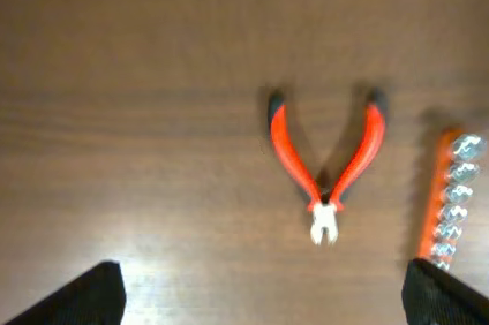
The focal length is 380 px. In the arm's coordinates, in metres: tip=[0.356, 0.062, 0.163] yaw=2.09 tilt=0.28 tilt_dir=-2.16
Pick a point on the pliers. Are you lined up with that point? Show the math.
Pliers: at (325, 204)
Going straight down, the gripper lands at: (296, 147)
Offset right in the picture: about 0.021 m
Offset up in the picture: about -0.041 m
Picture right, in the arm's axes = (cos(yaw), sin(yaw)) = (cos(2.09), sin(2.09)) = (-0.496, 0.868)
Picture up, in the arm's axes = (-sin(yaw), cos(yaw)) = (-0.868, -0.496)
Move = offset right * picture right + offset up * picture up = 0.021 * (-0.496, 0.868) + (-0.041) * (-0.868, -0.496) = (0.025, 0.039) m
New position = tip + move = (0.356, 0.062) + (0.025, 0.039) = (0.381, 0.101) m
Distance to move = sqrt(0.025^2 + 0.039^2) = 0.046 m
Lined up (within 0.02 m)? 0.046 >= 0.02, so no
